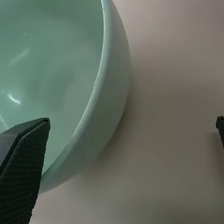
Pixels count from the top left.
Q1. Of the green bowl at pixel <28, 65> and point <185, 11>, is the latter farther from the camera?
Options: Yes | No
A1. No

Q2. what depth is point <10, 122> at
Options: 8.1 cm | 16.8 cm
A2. 16.8 cm

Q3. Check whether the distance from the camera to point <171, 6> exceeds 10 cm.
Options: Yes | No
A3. Yes

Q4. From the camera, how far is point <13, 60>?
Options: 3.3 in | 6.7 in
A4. 6.7 in

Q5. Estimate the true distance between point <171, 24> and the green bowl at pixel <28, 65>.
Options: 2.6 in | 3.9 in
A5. 3.9 in

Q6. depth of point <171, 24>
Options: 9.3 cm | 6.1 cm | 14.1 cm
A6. 14.1 cm

